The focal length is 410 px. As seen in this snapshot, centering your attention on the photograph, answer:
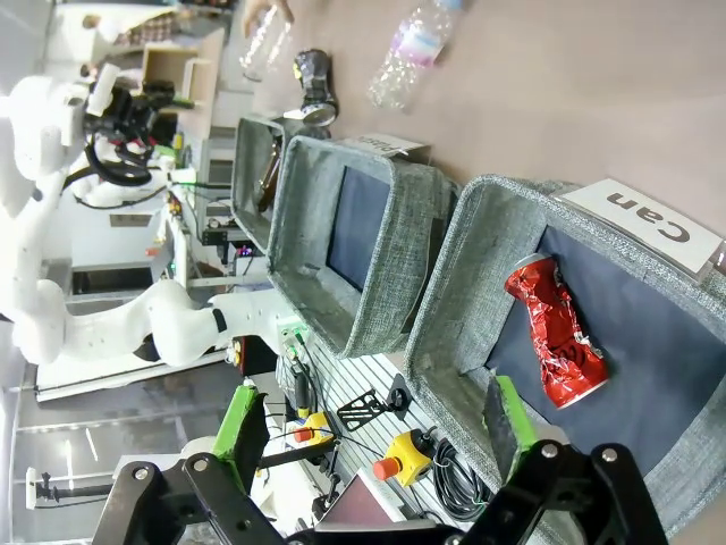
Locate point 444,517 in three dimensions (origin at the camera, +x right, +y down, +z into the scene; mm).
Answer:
(147, 433, 659)

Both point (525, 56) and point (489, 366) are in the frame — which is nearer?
point (525, 56)

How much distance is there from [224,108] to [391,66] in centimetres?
293.1

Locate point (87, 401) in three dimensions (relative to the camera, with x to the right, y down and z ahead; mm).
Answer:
(-2523, 1112, 3077)

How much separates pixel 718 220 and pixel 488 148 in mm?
239

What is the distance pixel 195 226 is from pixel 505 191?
7.727ft

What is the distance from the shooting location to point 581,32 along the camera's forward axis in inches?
11.17

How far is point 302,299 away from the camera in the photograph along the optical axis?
575mm

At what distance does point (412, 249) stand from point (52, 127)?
0.584 meters

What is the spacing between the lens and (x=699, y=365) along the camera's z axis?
0.226m

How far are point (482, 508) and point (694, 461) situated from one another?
41.5cm

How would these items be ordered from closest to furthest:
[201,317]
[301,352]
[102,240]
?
[201,317] < [301,352] < [102,240]

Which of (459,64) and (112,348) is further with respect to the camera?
(112,348)

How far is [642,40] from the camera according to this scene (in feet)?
0.782

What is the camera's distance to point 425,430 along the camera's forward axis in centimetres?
71.4

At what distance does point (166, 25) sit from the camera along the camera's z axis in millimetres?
3860

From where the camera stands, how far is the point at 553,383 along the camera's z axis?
29.4 centimetres

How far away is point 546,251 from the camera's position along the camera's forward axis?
341mm

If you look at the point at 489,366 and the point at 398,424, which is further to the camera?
the point at 398,424

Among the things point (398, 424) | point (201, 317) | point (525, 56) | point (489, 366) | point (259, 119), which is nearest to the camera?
point (525, 56)

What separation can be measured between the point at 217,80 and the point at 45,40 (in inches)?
153.50

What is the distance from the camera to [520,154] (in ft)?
1.193

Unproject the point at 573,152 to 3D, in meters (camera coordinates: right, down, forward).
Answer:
(0.182, -0.110, 0.315)
